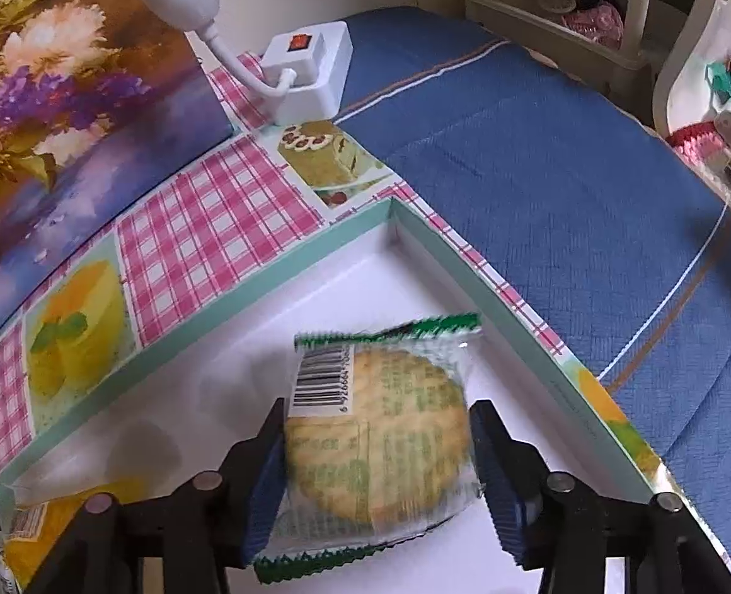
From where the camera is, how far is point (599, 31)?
32.2 cm

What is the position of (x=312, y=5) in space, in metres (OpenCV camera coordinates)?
(-0.058, -0.305, 0.319)

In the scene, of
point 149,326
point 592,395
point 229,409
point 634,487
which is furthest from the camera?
point 149,326

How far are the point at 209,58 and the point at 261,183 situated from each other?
0.204 metres

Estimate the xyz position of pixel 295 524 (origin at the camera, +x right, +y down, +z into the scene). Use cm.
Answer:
(-1.8, 5.8, 8.5)

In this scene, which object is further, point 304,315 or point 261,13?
point 261,13

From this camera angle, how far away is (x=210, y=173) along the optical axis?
248 millimetres

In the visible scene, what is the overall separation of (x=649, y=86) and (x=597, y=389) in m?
0.299

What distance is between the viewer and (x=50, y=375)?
19.6 centimetres

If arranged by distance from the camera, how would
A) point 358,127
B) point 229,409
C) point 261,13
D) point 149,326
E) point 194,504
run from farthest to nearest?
point 261,13 > point 358,127 > point 149,326 > point 229,409 > point 194,504

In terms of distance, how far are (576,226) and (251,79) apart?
0.186 meters

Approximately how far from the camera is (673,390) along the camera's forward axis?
0.131 meters

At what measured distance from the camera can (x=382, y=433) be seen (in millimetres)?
90

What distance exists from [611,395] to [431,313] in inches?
3.50

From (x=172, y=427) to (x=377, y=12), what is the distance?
0.431 m

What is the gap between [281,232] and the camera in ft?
0.679

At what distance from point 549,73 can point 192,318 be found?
0.994ft

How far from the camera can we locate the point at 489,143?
0.215m

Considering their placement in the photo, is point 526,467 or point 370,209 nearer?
point 526,467

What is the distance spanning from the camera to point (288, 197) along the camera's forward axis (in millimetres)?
220

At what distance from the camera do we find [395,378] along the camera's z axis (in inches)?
3.87

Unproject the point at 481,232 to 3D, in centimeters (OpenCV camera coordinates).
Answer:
(5.8, -3.3, 18.7)

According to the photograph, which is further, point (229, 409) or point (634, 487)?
point (229, 409)
